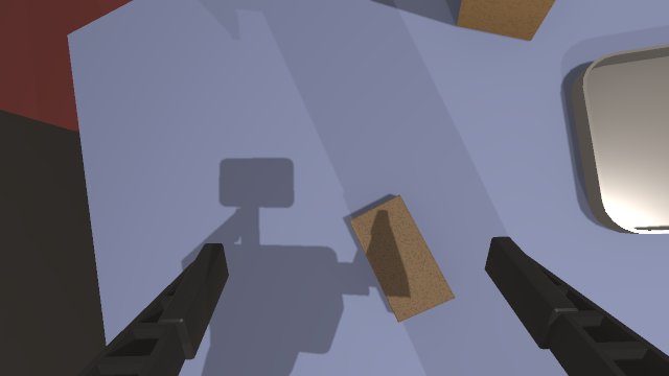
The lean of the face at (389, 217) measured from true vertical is 90 degrees.
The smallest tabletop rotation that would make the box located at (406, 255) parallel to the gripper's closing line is 65 degrees.
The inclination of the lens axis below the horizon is 74 degrees.
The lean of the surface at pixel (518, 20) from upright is 0 degrees.
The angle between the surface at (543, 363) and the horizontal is 0 degrees.
